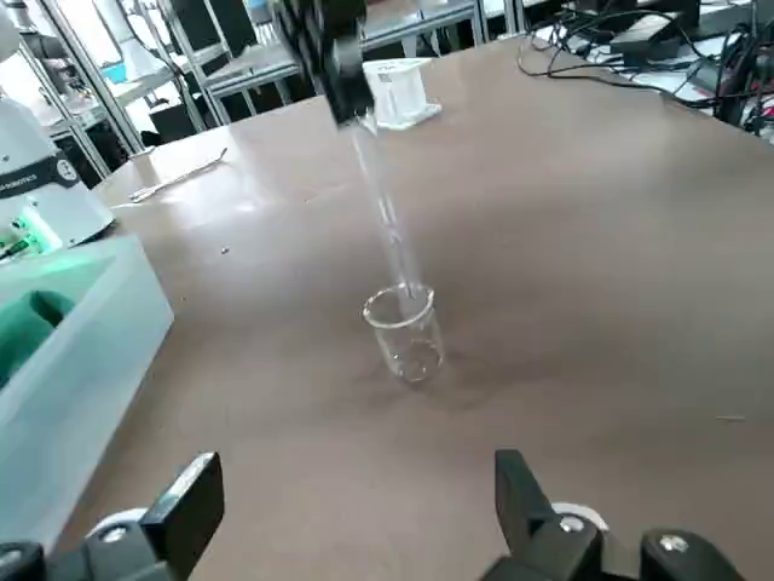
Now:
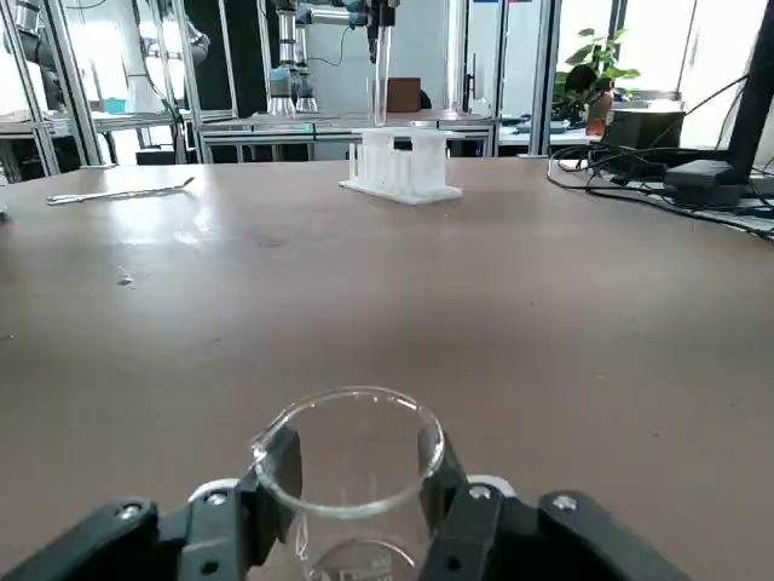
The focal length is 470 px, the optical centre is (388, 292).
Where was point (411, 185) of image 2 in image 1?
[398, 113]
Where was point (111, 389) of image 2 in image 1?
[253, 310]
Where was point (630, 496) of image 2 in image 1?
[503, 300]
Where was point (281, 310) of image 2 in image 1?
[326, 246]
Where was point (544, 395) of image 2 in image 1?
[474, 262]
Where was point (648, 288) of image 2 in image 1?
[560, 172]
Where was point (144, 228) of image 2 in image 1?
[210, 206]
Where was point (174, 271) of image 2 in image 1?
[251, 235]
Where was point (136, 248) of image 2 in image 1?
[214, 226]
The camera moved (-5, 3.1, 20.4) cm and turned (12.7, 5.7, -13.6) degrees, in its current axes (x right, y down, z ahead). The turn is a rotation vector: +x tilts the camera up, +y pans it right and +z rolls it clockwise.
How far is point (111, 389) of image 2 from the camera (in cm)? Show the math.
In image 1: (253, 310)
Lens distortion: small
With the camera's turn undone = (253, 310) rotated by (-12.7, -5.7, 13.6) degrees = (183, 378)
Disparity in x = 183 - 111 = 72 px
Pixels from centre = 183 - 388 = -205 px
Depth = (focal length * move right - pixels from centre * move ahead) / disparity = (470 * (-5) - (-205) * 20.4) / 72 = (-2350 - (-4182)) / 72 = 1832 / 72 = 25.4 cm
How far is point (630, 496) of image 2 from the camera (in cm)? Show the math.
In image 1: (503, 300)
Lens distortion: small
With the camera's turn undone = (503, 300) rotated by (-12.7, -5.7, 13.6) degrees = (440, 426)
Disparity in x = 440 - 630 = -190 px
Pixels from centre = 440 - 388 = 52 px
Depth = (focal length * move right - pixels from centre * move ahead) / disparity = (470 * (-5) - 52 * 20.4) / (-190) = (-2350 - 1060.8) / (-190) = -3410.8 / (-190) = 18.0 cm
